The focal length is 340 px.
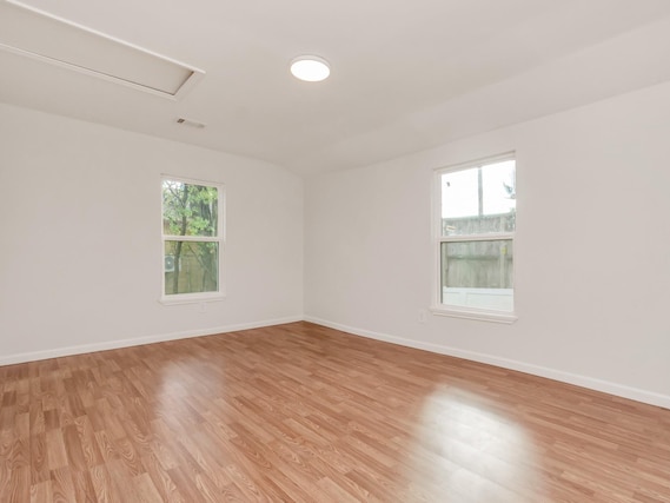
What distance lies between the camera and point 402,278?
4357 mm

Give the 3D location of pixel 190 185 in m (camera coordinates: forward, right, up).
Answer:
(4.76, -1.99, 0.91)

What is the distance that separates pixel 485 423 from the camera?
2.26 meters

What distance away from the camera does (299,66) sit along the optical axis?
263 centimetres

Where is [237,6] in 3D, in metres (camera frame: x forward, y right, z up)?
(2.10, -0.59, 1.49)

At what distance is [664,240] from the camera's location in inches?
98.8

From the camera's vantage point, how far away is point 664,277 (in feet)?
8.24

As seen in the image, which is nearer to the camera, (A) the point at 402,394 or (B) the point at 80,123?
(A) the point at 402,394

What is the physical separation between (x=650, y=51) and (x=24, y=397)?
5212 mm

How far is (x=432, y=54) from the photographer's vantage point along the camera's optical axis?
100.0 inches

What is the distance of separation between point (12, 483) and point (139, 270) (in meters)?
2.83

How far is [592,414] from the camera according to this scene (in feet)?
7.80

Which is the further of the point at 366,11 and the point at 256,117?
the point at 256,117

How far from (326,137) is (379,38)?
2.03m

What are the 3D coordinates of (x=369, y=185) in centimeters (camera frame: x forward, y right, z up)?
(479, 48, 92)

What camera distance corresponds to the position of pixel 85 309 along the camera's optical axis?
12.8ft

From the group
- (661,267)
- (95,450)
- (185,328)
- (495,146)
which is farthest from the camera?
(185,328)

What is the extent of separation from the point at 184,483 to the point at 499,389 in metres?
2.39

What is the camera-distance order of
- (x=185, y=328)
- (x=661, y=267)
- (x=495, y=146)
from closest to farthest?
(x=661, y=267) → (x=495, y=146) → (x=185, y=328)

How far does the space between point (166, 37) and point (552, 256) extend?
3.54m

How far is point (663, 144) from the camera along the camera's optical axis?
8.26 feet

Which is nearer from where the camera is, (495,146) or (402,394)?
(402,394)

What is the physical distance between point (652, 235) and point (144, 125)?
4990 mm
